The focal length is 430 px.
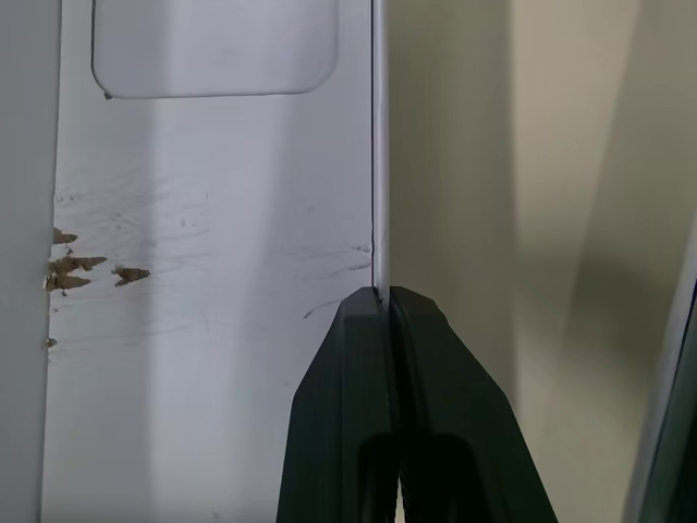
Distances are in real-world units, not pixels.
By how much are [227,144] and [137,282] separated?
42mm

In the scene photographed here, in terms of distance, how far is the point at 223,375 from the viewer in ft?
0.350

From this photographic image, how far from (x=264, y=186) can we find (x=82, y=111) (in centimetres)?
5.6

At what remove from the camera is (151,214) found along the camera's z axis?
0.110 metres

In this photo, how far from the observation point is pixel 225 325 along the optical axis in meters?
0.107

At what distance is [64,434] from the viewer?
0.114m

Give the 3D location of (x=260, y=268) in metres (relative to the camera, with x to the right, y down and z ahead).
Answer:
(-0.021, 0.002, 0.108)

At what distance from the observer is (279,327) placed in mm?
108

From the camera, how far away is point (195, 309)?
10.8 centimetres

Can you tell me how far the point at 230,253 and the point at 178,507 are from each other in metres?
0.067

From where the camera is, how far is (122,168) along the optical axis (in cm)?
11.1

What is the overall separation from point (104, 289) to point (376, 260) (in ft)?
0.232

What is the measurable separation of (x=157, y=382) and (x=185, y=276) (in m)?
0.028

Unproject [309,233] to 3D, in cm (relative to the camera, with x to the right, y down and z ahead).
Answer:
(-0.8, -0.7, 10.8)

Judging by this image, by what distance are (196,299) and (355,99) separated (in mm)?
64

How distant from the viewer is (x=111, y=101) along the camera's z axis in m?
0.114

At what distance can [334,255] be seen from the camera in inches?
4.21

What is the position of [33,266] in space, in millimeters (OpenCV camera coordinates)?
(-82, 1, 113)
